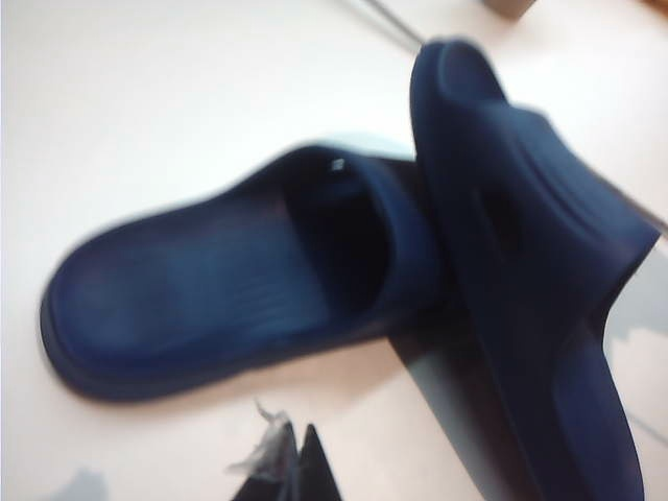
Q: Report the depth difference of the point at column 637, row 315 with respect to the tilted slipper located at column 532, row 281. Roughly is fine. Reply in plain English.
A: In this image, the point at column 637, row 315 is behind the tilted slipper located at column 532, row 281 by roughly 6 inches.
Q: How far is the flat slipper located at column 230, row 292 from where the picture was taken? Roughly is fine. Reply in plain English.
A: From the look of it, the flat slipper located at column 230, row 292 is 9 inches from the camera.
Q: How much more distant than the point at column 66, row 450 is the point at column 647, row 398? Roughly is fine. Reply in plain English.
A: Subtracting the depth of the point at column 66, row 450 from that of the point at column 647, row 398 gives 5 inches.
